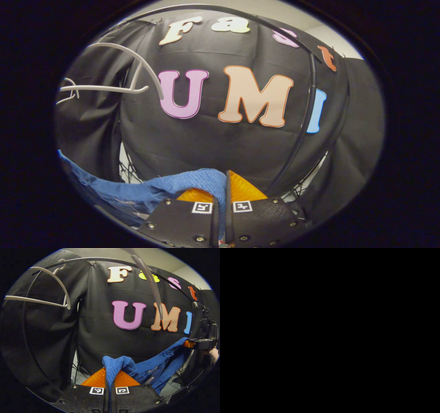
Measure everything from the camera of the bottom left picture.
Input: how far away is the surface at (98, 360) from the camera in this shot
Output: 81 centimeters
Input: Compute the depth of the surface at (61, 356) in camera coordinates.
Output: 50 centimeters
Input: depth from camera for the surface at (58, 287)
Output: 38 centimeters
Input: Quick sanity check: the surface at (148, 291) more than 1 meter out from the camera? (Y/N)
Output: N
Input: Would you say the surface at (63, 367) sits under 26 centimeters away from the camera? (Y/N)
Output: N
